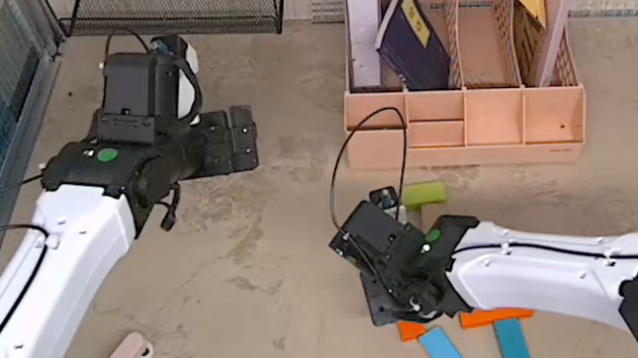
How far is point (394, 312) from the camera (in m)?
0.83
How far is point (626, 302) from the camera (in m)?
0.51
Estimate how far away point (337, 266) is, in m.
0.77
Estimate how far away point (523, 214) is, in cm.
102.6
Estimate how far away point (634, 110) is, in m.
1.14
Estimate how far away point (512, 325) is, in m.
0.92
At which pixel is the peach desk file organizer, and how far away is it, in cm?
(442, 5), 123.8 cm
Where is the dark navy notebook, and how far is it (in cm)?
(409, 39), 106.6 cm
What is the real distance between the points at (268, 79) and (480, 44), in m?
0.34
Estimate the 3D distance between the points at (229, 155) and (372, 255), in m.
0.17
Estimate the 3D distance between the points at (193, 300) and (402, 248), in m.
0.35
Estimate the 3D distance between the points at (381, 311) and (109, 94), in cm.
38.5
